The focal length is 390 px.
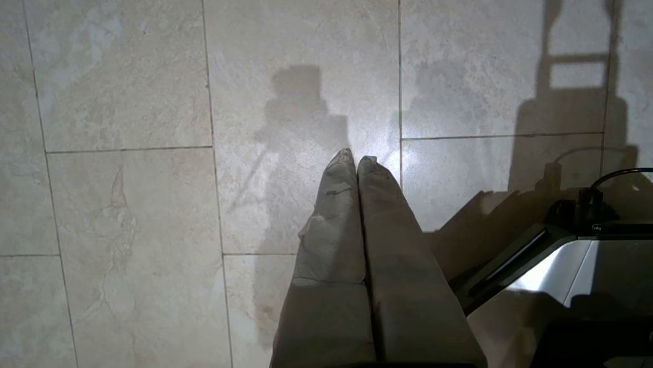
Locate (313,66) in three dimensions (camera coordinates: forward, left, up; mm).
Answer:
(640, 21, 194)

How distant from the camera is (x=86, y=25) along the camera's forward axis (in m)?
0.66

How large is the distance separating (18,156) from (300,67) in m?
0.55

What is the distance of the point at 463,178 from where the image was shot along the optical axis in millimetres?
644

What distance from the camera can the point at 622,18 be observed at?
593 millimetres

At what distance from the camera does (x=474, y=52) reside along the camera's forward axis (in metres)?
0.62

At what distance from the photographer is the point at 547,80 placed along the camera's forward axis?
613 mm

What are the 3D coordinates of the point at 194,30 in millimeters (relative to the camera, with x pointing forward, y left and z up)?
(646, 221, 257)

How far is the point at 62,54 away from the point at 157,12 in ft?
0.62

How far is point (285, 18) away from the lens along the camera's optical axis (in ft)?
2.08

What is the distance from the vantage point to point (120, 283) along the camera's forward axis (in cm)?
72.7

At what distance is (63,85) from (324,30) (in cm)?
46.9

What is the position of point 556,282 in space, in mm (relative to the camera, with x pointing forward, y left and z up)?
(418, -249, -106)

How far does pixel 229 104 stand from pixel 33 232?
46.4 centimetres

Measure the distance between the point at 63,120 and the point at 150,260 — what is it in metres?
0.29

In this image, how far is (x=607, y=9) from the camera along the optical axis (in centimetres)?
59.3

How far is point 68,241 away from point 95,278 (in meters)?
0.09

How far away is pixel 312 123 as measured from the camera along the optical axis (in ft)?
2.14
